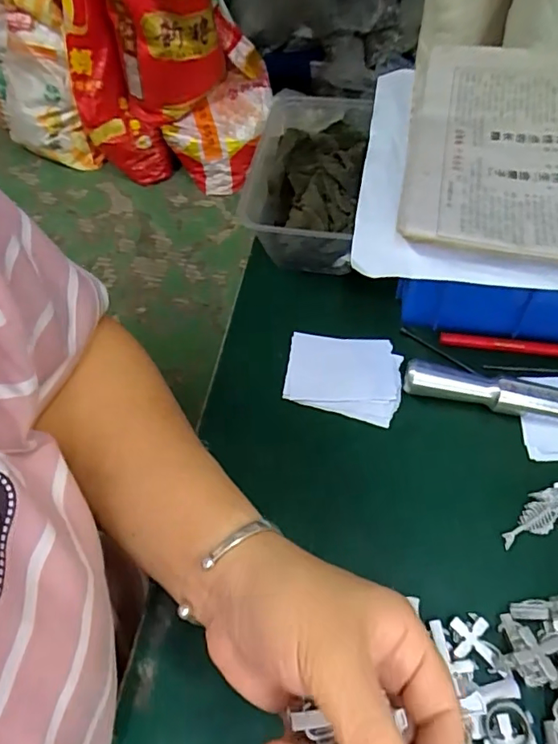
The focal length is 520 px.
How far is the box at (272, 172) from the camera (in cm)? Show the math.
Opposite edges: (314, 96), (289, 269)
Actual size ≈ 14.4 cm
Size in pixels = sqrt((314 - 289)^2 + (269 - 96)^2) = 175 px
Distance = focal length * actual size / size in pixels = 520 * 14.4 / 175 = 42.8 cm
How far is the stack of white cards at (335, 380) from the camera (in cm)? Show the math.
Opposite edges: (286, 368), (401, 387)
Actual size ≈ 8.3 cm
Size in pixels = sqrt((401 - 286)^2 + (387 - 368)^2) = 117 px
Distance = focal length * actual size / size in pixels = 520 * 8.3 / 117 = 36.9 cm
